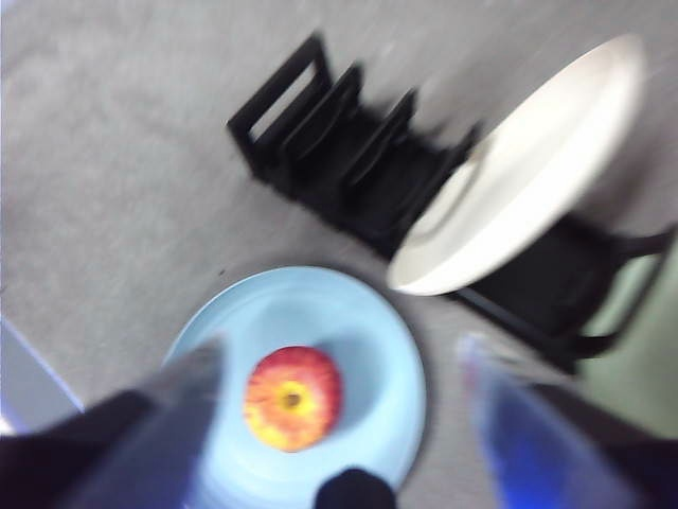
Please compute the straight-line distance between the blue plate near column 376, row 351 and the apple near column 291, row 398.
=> 90 mm
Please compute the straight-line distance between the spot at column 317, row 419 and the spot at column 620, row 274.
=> 247 mm
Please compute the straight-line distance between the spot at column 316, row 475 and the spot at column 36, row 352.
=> 263 mm
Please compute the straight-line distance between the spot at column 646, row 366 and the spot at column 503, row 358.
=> 94 mm
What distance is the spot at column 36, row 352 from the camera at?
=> 411 mm
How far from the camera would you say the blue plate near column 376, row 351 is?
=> 377 mm
